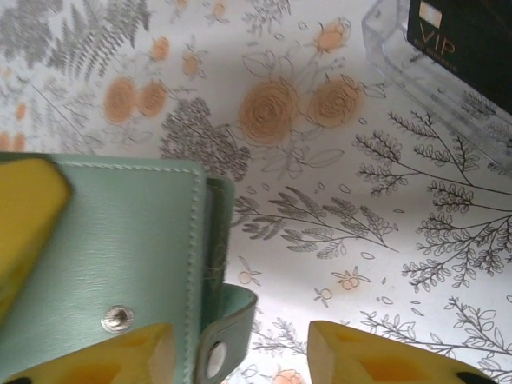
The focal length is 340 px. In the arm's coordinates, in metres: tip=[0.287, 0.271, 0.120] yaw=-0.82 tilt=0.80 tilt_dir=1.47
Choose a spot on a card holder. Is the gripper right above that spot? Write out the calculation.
Card holder: at (121, 252)
Spot straight below the gripper: (348, 294)
Gap right in the picture ≈ -0.036 m
Gap up in the picture ≈ 0.024 m
Picture right, in the arm's axes = (cos(yaw), sin(yaw)) = (cos(-0.82), sin(-0.82)) = (0.682, -0.731)
Picture up, in the arm's axes = (-sin(yaw), cos(yaw)) = (0.731, 0.682)
Move = gap right * picture right + gap up * picture up = -0.036 * (0.682, -0.731) + 0.024 * (0.731, 0.682) = (-0.007, 0.043) m
Goal = tip + move = (0.287, 0.271) + (-0.007, 0.043) = (0.280, 0.314) m
Length of the move = sqrt((-0.007)^2 + 0.043^2) = 0.044 m
Lined up (within 0.02 m)? 0.044 >= 0.02, so no
